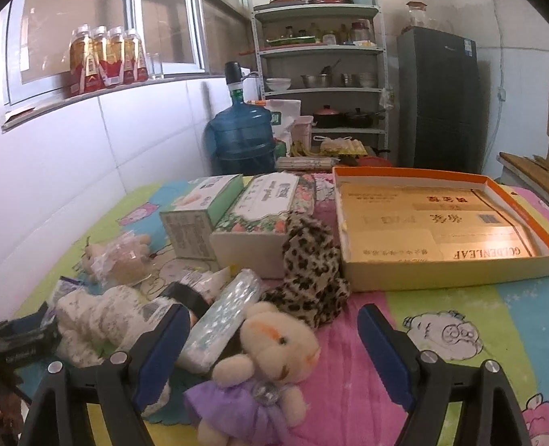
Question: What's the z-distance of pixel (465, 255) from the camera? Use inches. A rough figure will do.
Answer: about 8 in

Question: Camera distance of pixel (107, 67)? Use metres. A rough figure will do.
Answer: about 0.41 m

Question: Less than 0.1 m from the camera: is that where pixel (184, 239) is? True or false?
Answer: false

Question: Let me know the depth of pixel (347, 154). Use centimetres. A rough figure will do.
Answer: about 136 cm

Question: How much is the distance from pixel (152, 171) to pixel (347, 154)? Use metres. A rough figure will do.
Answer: about 1.08 m

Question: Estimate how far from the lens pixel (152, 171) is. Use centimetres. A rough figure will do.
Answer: about 65 cm

